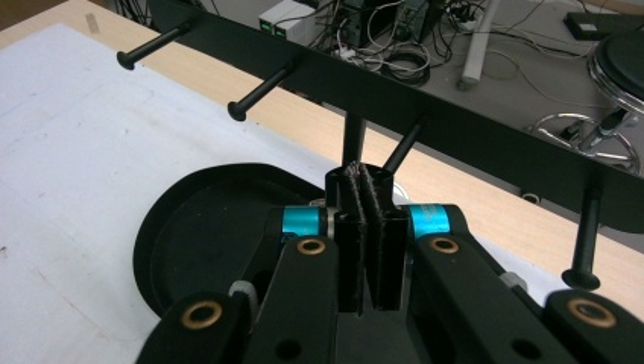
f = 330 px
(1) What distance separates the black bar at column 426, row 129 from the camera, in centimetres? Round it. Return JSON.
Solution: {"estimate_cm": 14}
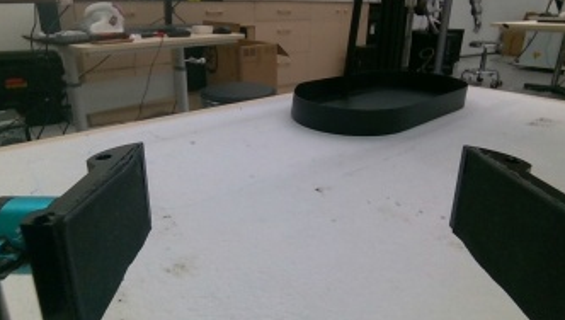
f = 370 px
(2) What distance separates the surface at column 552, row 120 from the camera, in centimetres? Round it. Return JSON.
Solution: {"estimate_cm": 53}
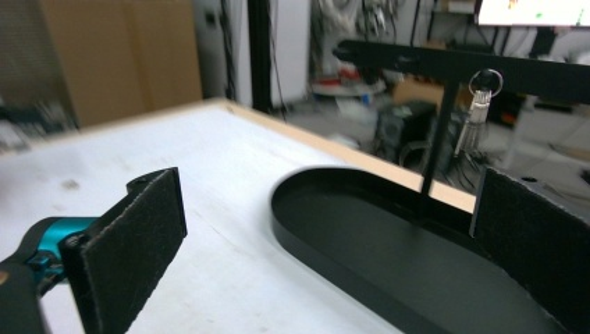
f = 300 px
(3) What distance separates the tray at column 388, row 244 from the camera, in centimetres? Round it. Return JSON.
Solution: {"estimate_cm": 32}
